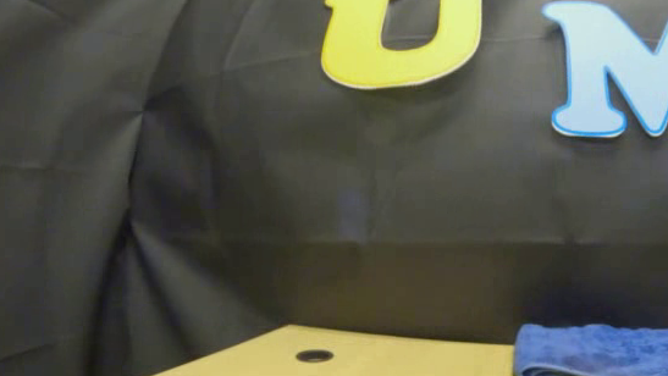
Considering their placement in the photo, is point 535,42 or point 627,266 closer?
point 627,266

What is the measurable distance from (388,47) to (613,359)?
0.68 meters

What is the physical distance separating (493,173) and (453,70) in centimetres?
21.6

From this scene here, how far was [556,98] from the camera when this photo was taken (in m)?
0.53

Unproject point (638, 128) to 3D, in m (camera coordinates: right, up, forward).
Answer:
(0.443, 0.130, 0.452)

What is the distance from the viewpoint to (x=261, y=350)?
0.55 meters

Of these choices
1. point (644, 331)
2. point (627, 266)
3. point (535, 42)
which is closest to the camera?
point (644, 331)

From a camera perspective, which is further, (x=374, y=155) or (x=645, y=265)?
(x=374, y=155)

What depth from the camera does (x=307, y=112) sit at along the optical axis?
27.90 inches

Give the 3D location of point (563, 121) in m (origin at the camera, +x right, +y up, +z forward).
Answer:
(0.336, 0.131, 0.511)

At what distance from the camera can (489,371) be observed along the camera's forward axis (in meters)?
0.41

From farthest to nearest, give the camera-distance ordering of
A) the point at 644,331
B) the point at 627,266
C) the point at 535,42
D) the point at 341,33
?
the point at 341,33 → the point at 535,42 → the point at 627,266 → the point at 644,331

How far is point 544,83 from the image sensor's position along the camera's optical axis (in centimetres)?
54.2

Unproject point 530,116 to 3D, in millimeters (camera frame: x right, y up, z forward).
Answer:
(294, 139, 541)

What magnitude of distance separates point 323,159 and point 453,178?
0.23m

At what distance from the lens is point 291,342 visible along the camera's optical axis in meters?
0.60

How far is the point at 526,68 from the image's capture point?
0.56m

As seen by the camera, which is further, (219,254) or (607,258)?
(219,254)

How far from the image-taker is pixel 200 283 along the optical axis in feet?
2.57

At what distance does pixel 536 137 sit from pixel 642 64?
24.8 cm

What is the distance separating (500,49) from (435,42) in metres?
0.11

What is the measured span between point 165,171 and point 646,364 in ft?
3.11

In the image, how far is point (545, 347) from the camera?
39.4 cm
